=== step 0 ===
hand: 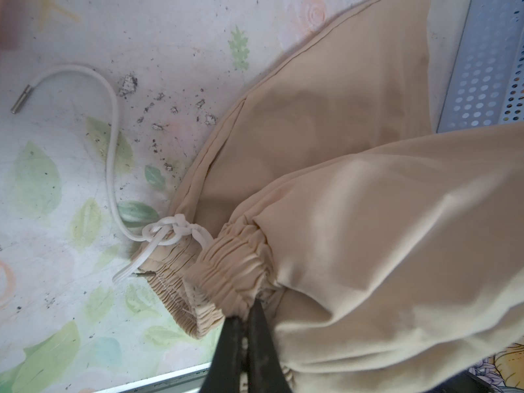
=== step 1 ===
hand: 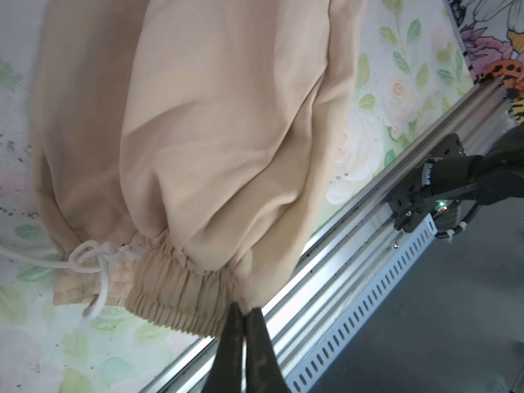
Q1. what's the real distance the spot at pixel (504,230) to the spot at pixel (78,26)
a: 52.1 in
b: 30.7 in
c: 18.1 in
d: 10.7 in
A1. b

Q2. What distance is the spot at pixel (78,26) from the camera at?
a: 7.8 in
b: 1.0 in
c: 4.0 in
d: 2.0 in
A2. a

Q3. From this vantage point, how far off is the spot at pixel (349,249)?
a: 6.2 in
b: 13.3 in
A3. b

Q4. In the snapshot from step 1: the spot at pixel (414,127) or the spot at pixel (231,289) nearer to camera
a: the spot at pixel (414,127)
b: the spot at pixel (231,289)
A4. b

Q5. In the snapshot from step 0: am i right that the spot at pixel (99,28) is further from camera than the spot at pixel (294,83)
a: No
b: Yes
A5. a

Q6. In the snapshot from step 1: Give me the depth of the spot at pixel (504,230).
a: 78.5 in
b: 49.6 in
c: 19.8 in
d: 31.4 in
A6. c

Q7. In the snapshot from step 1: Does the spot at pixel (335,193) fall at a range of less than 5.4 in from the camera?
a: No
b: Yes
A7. a

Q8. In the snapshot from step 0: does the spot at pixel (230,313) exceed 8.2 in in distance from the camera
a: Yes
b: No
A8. b

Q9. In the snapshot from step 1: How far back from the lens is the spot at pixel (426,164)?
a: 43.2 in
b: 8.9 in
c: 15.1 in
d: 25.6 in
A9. c

